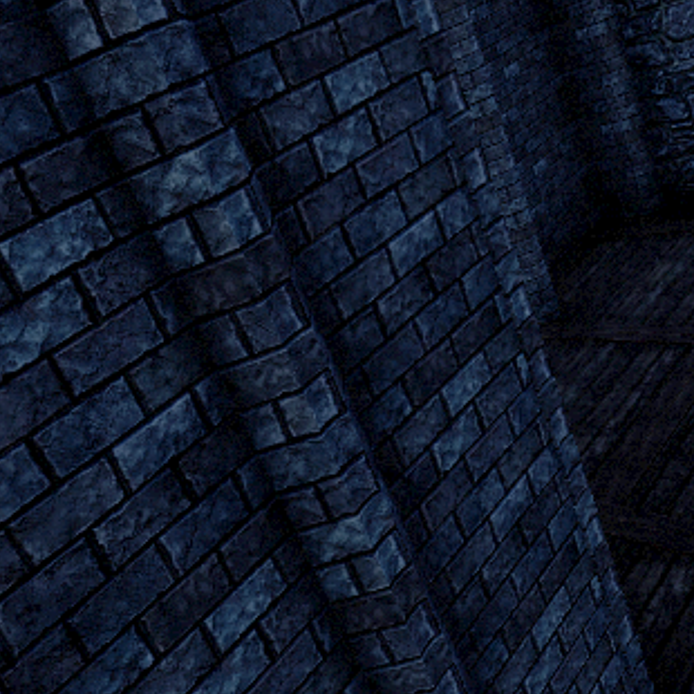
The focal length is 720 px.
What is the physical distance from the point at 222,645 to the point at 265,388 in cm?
95

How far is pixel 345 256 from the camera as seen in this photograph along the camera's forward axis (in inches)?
117

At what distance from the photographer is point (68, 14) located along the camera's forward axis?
79.8 inches

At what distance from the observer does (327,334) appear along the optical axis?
9.60ft

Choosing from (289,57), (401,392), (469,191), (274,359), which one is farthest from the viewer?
(469,191)

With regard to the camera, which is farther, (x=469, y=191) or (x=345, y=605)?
(x=469, y=191)

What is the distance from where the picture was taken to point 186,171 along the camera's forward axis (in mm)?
2244

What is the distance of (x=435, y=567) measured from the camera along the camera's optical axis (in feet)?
11.4

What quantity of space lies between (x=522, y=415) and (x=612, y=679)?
1884mm

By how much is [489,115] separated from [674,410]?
3.97m

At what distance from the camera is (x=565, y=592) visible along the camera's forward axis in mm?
4262

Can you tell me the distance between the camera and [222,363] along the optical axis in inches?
99.7

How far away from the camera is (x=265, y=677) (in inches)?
110

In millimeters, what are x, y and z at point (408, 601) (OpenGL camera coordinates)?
(222, -1025, -3067)

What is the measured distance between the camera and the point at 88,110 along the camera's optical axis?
7.04 feet

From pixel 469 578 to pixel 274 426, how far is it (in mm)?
1536

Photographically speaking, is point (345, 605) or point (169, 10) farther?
point (345, 605)

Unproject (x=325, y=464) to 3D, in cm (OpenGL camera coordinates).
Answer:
(-10, -43, -272)

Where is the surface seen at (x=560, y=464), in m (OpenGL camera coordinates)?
(1.12, -0.62, -4.18)

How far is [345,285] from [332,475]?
2.54 feet

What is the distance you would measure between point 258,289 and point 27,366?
799 mm

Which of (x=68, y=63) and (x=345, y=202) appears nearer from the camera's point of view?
(x=68, y=63)

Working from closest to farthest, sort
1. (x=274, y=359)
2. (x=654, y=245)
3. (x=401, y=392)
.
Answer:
(x=274, y=359), (x=401, y=392), (x=654, y=245)
